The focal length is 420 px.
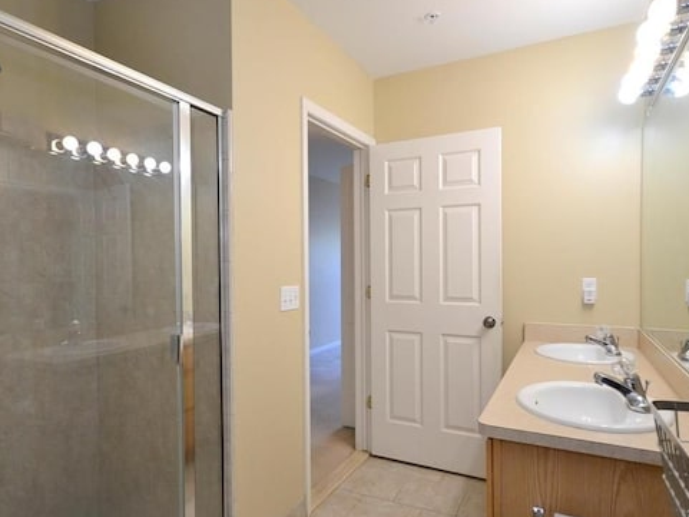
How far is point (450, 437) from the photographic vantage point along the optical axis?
247 cm

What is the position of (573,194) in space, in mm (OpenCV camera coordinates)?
(1253, -350, 2363)

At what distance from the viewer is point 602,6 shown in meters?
2.12

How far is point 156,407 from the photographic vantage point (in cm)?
170

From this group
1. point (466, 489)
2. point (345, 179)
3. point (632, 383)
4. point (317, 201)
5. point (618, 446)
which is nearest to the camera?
point (618, 446)

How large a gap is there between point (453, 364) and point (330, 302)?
420 centimetres

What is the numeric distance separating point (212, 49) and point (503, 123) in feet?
5.50

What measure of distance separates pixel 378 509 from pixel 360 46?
2.51 metres

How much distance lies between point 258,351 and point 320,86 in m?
1.41

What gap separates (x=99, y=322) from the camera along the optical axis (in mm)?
1904

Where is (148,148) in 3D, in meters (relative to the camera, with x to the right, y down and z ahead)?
(-0.81, -0.45, 1.73)

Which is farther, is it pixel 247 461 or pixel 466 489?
pixel 466 489

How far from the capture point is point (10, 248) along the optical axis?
1.65 m

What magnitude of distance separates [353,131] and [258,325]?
1.35m

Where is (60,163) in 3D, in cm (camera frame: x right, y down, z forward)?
(-123, -41, 180)

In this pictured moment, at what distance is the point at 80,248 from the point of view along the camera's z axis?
1.88 metres

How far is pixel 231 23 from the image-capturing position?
5.46 feet

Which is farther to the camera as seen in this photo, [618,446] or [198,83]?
[198,83]

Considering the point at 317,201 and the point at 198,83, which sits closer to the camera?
the point at 198,83

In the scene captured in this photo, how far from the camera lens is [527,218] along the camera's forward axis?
247cm

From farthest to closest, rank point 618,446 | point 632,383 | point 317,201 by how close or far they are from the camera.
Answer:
point 317,201
point 632,383
point 618,446

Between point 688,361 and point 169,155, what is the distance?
1.97 meters

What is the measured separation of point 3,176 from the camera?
63.9 inches
